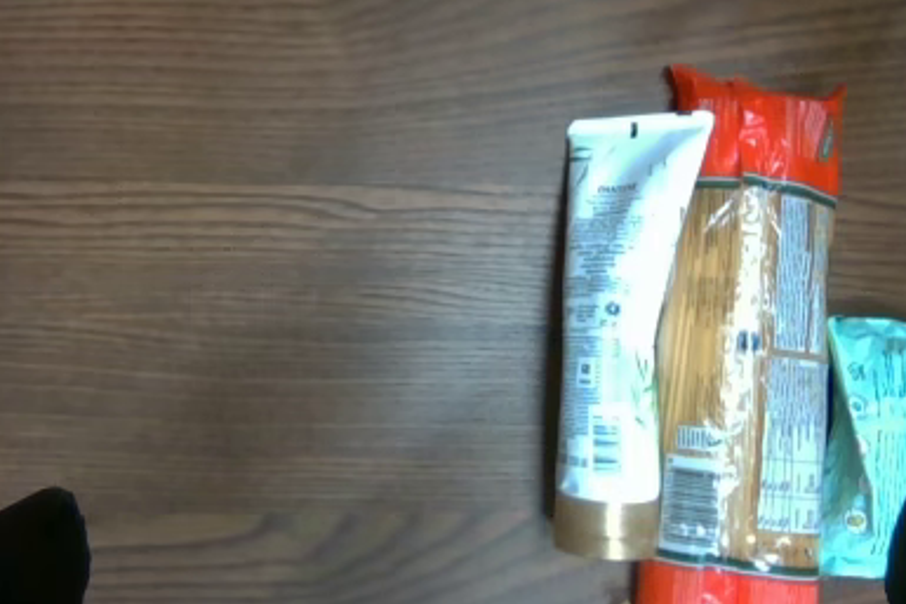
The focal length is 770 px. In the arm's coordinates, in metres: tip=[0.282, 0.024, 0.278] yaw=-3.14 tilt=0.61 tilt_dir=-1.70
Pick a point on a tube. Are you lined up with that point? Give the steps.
Tube: at (636, 153)
Where the gripper would land if lowered vertically: (419, 417)
Gap right in the picture ~ 0.101 m
Gap up in the picture ~ 0.129 m
Picture right, in the arm's axes = (cos(yaw), sin(yaw)) = (cos(-3.14), sin(-3.14)) = (-1.000, -0.002)
Picture up, in the arm's axes = (-sin(yaw), cos(yaw)) = (0.002, -1.000)
Move = gap right * picture right + gap up * picture up = 0.101 * (-1.000, -0.002) + 0.129 * (0.002, -1.000) = (-0.101, -0.129) m
Goal = tip + move = (0.282, 0.024) + (-0.101, -0.129) = (0.181, -0.105) m
Length of the move = sqrt((-0.101)**2 + (-0.129)**2) = 0.164 m
Lined up (within 0.02 m)? 0.164 >= 0.02, so no
